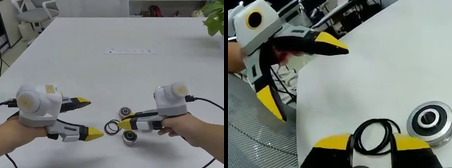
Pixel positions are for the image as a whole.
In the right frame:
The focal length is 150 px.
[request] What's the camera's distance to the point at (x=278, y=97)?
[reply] 18.0 cm
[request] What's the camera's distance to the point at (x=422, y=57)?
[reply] 20.2 cm
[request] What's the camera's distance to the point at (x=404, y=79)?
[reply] 19.3 cm
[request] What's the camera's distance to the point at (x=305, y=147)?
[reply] 21.4 cm
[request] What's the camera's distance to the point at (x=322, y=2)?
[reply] 253.9 cm
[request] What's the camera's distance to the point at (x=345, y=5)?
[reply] 60.5 cm
